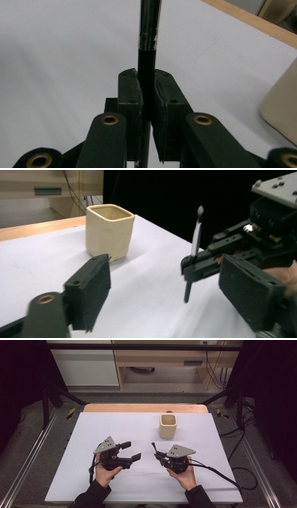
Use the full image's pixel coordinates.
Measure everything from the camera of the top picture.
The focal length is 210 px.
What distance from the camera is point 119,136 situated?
0.062 m

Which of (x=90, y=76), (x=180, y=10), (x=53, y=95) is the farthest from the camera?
(x=180, y=10)

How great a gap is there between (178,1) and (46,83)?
0.328 meters

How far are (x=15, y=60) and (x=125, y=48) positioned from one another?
159 millimetres

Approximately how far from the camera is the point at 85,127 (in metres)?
0.220

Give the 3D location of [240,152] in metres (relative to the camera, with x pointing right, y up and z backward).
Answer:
(0.024, -0.018, -0.059)

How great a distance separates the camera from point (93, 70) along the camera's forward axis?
0.280 meters

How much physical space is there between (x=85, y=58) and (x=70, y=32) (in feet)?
0.237

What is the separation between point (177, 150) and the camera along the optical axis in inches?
3.23

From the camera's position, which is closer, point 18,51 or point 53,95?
point 53,95

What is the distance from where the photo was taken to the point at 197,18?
412 millimetres

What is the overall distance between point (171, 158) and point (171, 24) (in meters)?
0.335

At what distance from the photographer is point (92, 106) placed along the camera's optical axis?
0.787 ft

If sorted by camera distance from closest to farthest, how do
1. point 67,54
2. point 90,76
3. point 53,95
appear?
point 53,95
point 90,76
point 67,54

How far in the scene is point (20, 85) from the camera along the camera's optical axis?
0.244 m

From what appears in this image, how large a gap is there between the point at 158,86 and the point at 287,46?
0.376 meters

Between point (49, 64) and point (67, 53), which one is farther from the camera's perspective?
point (67, 53)

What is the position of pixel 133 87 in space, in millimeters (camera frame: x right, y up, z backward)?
(-6, -1, -86)

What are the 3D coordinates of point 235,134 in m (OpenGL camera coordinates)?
(0.093, -0.054, -0.243)

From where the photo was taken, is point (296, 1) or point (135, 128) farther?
point (296, 1)

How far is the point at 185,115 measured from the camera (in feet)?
0.246

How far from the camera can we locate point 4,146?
0.632 feet

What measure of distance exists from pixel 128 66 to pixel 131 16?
0.141 meters
